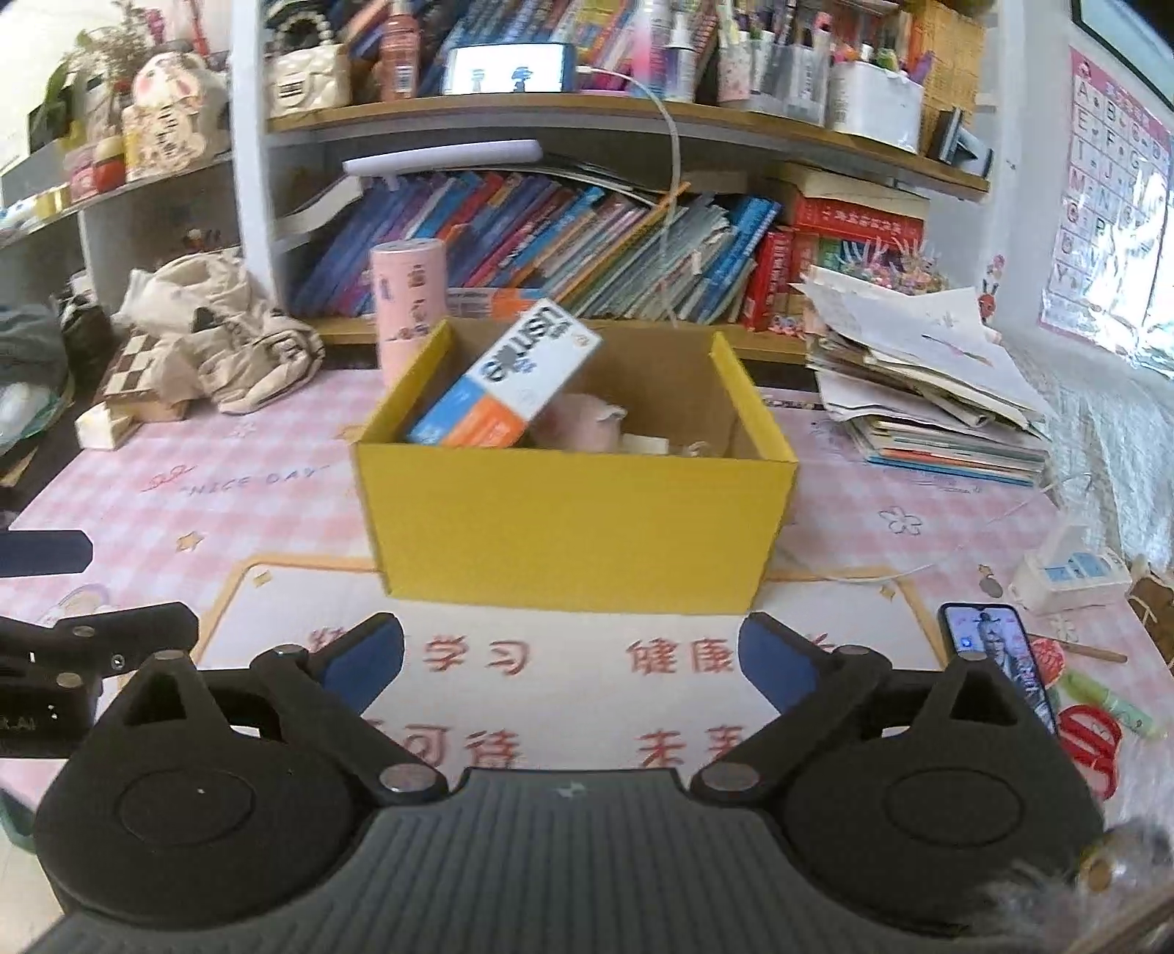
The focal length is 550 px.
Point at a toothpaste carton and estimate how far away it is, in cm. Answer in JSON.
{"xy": [506, 390], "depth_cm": 35.1}
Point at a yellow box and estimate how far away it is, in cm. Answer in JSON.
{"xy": [572, 514], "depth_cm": 29.7}
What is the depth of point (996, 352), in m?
0.53
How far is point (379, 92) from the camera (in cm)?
49.4
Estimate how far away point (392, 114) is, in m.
0.51
